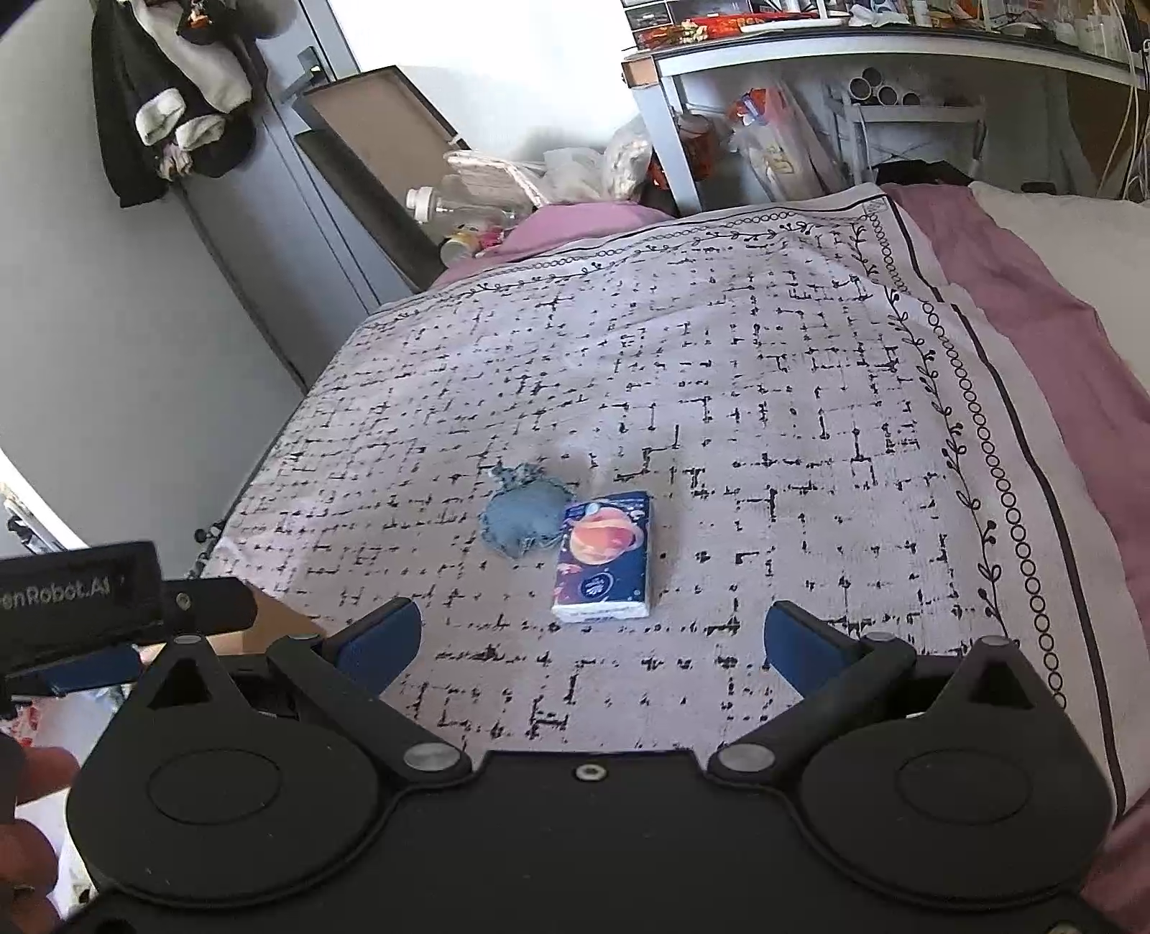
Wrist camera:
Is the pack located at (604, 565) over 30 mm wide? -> yes
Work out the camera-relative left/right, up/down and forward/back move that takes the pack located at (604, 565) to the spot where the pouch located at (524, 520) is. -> left: 49 mm, up: 20 mm and forward: 54 mm
